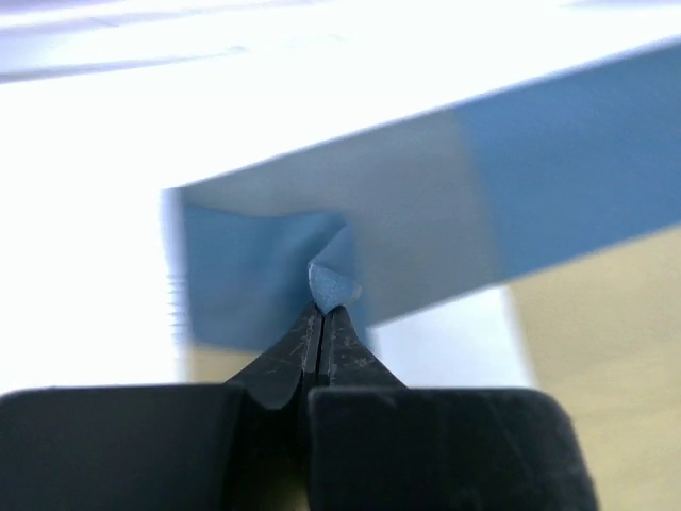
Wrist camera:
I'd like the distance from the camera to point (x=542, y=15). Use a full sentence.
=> Measured from the camera, point (x=542, y=15) is 206 mm away.
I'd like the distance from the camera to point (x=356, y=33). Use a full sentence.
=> Measured from the camera, point (x=356, y=33) is 203 mm away.
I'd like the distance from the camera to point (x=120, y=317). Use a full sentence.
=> Measured from the camera, point (x=120, y=317) is 198 mm away.
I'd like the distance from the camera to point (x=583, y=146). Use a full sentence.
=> Measured from the camera, point (x=583, y=146) is 205 mm away.
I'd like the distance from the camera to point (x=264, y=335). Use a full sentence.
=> Measured from the camera, point (x=264, y=335) is 200 mm away.
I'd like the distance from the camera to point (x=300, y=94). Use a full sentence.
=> Measured from the camera, point (x=300, y=94) is 202 mm away.
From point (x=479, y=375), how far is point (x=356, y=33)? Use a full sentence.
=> The straight-line distance between point (x=479, y=375) and point (x=356, y=33) is 179 mm.
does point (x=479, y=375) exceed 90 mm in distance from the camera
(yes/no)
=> yes
